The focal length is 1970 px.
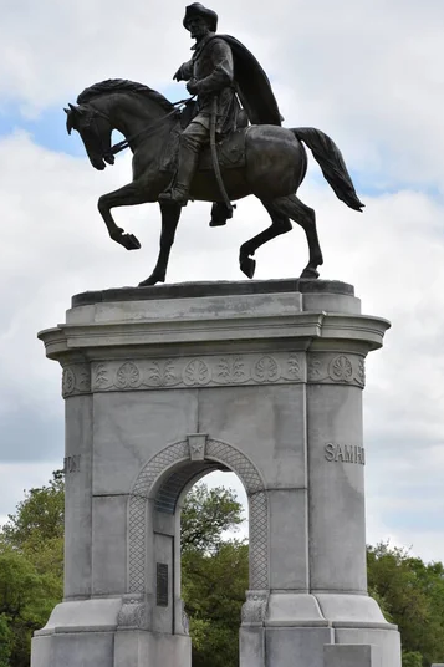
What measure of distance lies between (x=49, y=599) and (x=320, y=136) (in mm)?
35164

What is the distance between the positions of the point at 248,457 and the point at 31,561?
141ft

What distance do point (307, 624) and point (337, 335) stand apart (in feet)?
13.2

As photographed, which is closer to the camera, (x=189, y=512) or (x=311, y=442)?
(x=311, y=442)

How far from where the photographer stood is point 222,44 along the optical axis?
2845 cm

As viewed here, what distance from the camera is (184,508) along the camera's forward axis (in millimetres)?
66917

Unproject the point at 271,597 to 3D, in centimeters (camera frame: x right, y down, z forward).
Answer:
(67, 358, 2670)

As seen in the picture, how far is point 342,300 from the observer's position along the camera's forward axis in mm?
27614

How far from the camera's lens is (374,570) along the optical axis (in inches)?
3109

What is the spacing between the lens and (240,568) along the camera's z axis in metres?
65.8

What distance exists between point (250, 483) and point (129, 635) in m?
2.64

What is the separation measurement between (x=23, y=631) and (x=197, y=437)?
3586 centimetres

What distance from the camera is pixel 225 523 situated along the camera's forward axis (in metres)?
67.8

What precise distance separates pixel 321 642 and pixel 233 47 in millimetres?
8755

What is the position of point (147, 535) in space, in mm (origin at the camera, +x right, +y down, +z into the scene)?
(-1040, 2817, 27424)

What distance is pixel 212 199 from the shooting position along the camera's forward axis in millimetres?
28892

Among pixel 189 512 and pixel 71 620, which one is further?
pixel 189 512

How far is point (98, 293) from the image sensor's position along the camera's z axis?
28.5 m

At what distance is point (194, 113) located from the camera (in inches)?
1130

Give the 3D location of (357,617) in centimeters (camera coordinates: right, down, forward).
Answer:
(183, 385, 2665)
